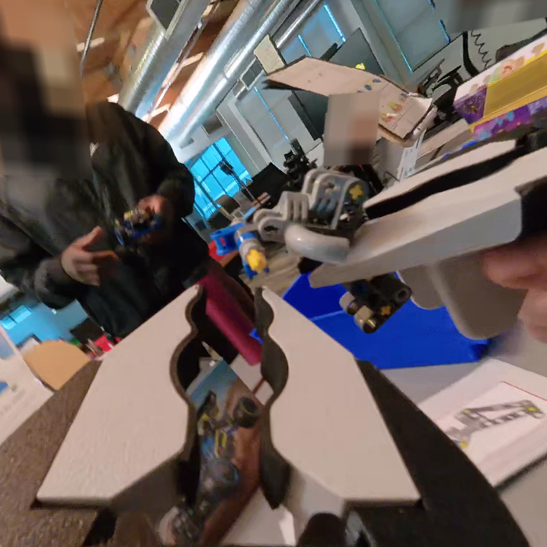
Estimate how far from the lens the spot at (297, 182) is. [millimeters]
Approximately 3532 mm.

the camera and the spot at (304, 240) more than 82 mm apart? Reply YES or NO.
YES

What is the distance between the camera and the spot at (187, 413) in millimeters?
Maybe 74 mm.

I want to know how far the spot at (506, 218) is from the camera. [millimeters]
Maybe 120 mm.

